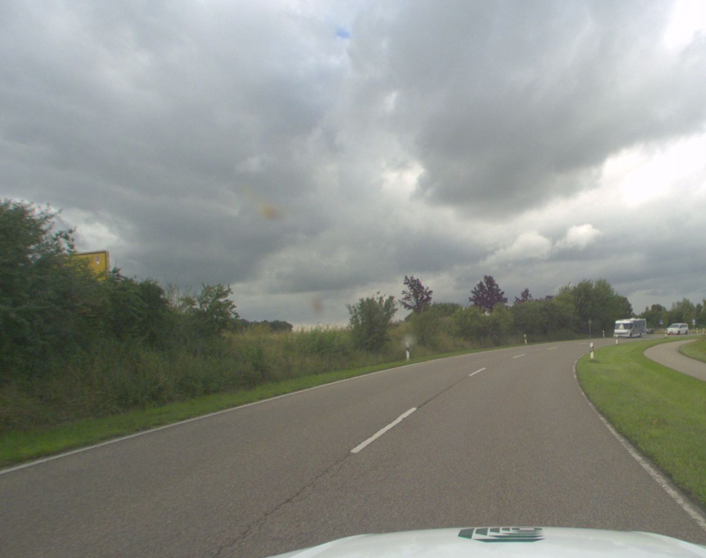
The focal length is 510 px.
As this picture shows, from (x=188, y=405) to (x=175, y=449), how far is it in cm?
500

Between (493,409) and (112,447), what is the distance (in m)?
6.15

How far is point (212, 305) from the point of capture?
18284 millimetres

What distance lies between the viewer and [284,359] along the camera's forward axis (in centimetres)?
1945

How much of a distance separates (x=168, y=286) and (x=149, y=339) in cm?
231

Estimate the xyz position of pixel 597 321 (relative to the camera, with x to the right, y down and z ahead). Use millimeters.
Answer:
(36978, 5976, 71801)

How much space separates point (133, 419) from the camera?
1048cm

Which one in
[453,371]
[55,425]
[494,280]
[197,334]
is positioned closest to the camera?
[55,425]

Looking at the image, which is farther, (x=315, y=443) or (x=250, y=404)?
(x=250, y=404)

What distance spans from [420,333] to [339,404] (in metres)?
25.7

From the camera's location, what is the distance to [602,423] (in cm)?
743

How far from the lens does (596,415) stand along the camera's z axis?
836cm

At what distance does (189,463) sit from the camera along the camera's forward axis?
658 cm

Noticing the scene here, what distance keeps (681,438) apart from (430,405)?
18.0 ft

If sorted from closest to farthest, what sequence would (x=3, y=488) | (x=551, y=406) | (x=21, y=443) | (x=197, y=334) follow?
(x=3, y=488) → (x=21, y=443) → (x=551, y=406) → (x=197, y=334)

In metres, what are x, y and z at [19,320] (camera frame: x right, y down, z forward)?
(-5.05, 0.73, 9.94)

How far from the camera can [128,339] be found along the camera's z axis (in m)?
15.0

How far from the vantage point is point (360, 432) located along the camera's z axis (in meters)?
7.90

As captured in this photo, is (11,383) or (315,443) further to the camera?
(11,383)

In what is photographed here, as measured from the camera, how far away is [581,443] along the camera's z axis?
20.5ft

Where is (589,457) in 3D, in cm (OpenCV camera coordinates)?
(278, 208, 547)

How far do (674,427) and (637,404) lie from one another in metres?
2.37

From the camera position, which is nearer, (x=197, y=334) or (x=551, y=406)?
(x=551, y=406)
